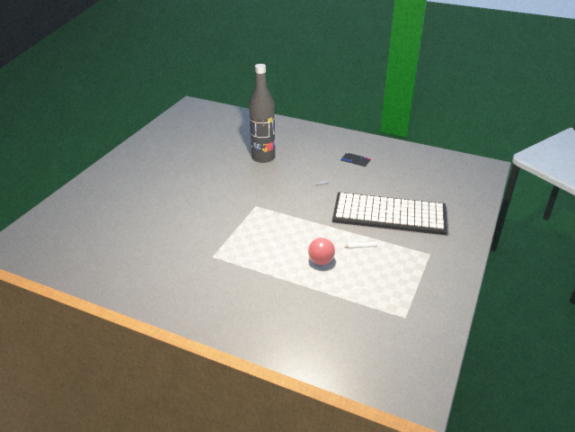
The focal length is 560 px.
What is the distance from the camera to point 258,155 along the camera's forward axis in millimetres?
1738

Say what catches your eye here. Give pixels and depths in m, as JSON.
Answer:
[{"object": "bottle", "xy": [261, 120], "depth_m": 1.662}, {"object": "ball", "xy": [321, 251], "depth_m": 1.329}, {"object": "keyboard", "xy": [390, 213], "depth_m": 1.511}, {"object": "card", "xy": [356, 159], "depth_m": 1.763}]

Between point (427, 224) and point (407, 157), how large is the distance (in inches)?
14.37

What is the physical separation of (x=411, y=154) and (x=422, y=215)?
34.9 cm

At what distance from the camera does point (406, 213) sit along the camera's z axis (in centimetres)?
151.0

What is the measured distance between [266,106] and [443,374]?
0.91 m

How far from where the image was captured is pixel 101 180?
1.68 m

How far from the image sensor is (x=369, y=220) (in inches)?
58.63

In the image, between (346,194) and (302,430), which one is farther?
(346,194)

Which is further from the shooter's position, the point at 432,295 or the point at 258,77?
the point at 258,77

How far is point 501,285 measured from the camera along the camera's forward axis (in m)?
2.23

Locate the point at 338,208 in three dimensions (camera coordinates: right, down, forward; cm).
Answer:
(13.9, -2.1, 153.3)

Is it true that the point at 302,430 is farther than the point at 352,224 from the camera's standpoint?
No

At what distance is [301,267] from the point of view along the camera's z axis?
4.475 ft

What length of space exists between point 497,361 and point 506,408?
0.19m

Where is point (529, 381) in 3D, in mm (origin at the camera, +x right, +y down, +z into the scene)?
(810, 551, 1868)

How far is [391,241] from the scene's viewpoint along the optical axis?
4.734ft

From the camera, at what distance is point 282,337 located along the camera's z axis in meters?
1.19
